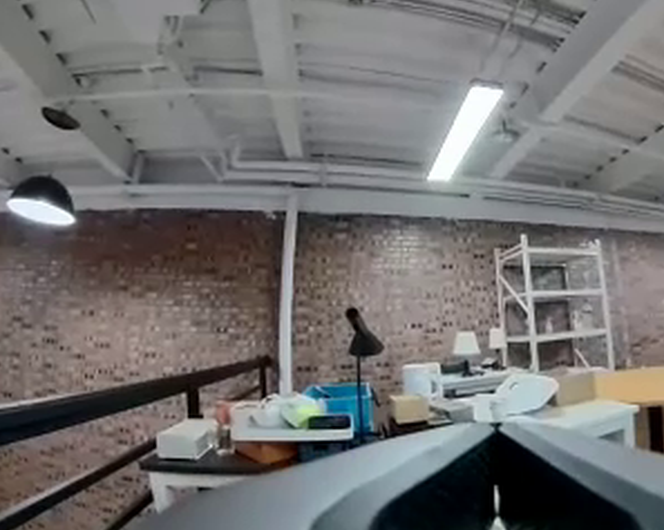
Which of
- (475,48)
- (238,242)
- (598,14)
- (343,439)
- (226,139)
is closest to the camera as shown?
(343,439)

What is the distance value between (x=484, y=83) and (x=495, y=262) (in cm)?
219.5

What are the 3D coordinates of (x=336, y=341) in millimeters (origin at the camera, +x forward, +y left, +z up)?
(3189, -21, -694)

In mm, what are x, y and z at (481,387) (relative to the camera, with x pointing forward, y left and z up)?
(2330, -1078, -972)

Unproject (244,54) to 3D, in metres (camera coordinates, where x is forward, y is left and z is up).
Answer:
(2.249, 0.688, 1.396)

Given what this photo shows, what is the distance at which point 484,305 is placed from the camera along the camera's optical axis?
3.15m

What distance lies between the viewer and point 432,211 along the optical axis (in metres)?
3.37

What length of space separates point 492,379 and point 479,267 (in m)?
1.31

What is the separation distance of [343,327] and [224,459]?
2155 millimetres

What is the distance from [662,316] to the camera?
9.486 feet

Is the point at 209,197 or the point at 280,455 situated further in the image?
the point at 209,197

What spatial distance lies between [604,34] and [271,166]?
2.67m

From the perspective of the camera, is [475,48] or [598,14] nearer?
[598,14]

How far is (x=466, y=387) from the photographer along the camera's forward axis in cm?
234.3

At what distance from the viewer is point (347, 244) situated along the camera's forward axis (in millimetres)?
3376

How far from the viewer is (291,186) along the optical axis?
3422 mm

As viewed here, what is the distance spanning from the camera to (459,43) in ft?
6.04

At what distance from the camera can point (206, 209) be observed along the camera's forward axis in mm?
3547

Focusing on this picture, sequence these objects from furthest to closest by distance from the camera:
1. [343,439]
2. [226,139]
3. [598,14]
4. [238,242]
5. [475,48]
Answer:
[238,242]
[226,139]
[475,48]
[598,14]
[343,439]

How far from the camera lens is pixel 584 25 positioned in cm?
132.9

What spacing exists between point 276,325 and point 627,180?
3.90 m

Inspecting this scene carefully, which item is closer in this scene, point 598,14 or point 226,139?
point 598,14

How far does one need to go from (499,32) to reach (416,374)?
6.810 ft
